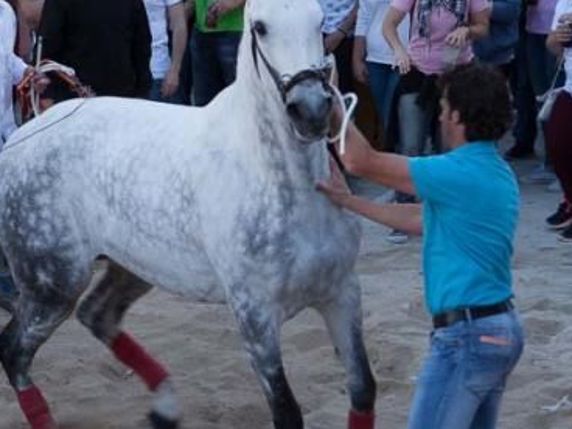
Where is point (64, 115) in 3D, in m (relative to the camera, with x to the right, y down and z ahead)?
(-1.00, -0.44, 7.92)

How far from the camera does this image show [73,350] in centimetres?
938

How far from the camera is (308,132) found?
6321 millimetres

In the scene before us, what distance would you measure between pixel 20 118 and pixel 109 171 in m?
2.12

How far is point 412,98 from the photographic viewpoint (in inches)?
443

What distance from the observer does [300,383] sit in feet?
28.7

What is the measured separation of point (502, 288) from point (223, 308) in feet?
14.1

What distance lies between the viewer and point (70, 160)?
772 cm

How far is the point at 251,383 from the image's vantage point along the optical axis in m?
8.82

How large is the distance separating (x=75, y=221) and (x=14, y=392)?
1.06 m

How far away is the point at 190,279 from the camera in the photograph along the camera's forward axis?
7.25 metres

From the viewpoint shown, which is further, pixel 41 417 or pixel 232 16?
pixel 232 16

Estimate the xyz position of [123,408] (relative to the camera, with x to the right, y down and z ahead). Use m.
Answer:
(-0.79, 0.95, 8.58)

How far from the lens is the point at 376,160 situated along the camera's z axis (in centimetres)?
593

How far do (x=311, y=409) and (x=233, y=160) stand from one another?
1899 millimetres

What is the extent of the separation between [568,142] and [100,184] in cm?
432

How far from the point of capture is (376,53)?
1150 cm

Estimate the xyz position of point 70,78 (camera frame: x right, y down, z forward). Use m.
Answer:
(-1.10, -0.69, 8.99)

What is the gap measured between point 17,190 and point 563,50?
4.40 m

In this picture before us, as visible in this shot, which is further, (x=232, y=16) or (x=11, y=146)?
(x=232, y=16)
